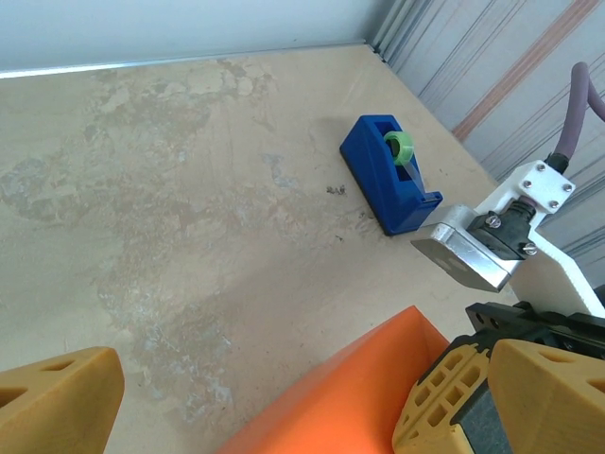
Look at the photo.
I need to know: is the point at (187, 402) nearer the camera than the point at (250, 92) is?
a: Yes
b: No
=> a
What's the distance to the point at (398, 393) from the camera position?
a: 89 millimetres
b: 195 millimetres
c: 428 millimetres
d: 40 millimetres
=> b
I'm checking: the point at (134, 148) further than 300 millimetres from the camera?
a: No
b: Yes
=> b
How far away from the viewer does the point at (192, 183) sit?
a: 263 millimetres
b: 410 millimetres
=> b
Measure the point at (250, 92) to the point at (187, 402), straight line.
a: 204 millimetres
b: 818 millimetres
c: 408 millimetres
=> c
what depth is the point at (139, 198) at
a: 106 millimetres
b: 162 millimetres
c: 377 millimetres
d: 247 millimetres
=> c
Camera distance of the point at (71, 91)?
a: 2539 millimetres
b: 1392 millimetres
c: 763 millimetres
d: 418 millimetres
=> d
